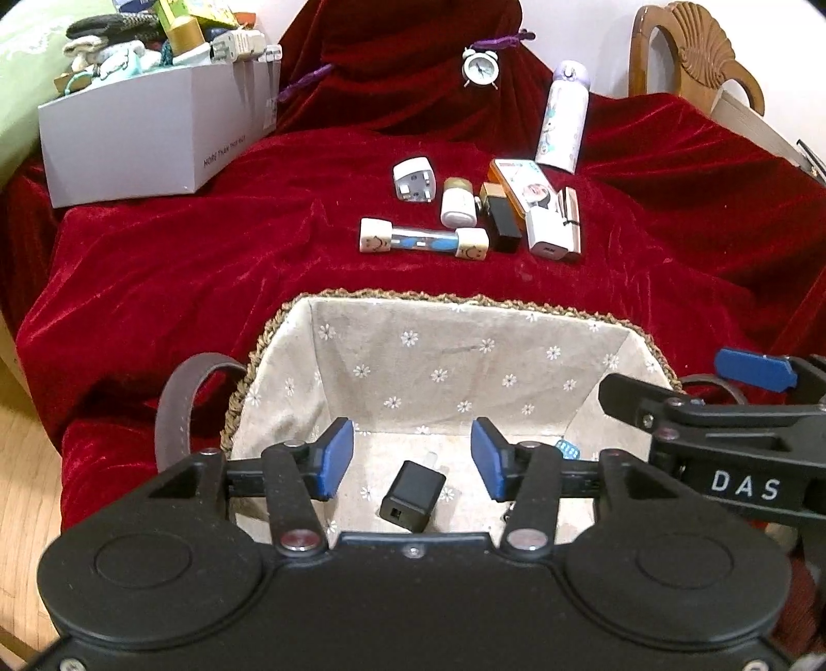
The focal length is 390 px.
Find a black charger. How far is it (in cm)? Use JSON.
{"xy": [408, 504], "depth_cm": 18.2}
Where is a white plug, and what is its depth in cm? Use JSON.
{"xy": [414, 178], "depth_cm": 33.6}
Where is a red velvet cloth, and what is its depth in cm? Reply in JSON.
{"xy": [703, 234], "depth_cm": 34.6}
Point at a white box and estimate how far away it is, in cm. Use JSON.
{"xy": [161, 131], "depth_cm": 23.9}
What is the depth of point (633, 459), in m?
0.09
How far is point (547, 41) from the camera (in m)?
0.46
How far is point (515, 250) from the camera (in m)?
0.31
